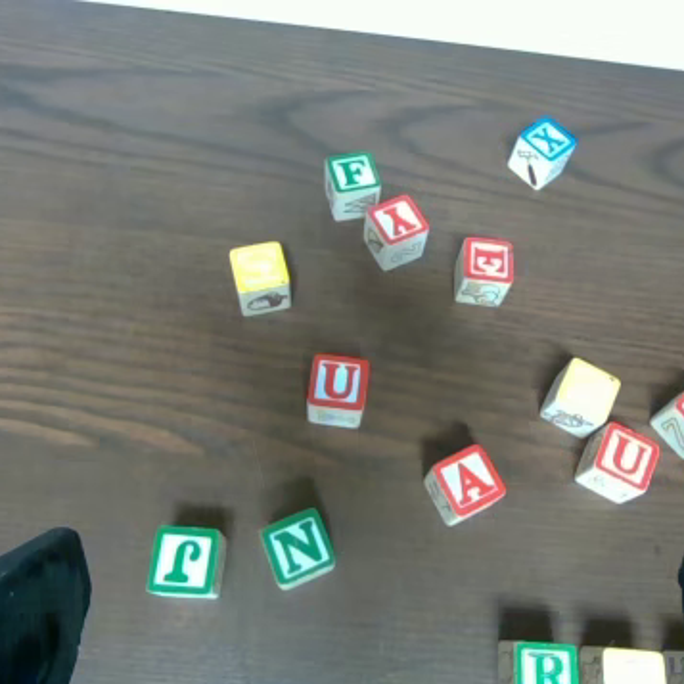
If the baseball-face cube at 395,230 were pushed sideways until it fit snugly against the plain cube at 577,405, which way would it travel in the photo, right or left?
Right
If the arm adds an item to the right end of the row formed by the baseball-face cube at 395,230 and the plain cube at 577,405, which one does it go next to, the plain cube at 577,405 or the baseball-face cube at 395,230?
The plain cube
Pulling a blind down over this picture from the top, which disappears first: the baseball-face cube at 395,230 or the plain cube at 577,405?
The baseball-face cube
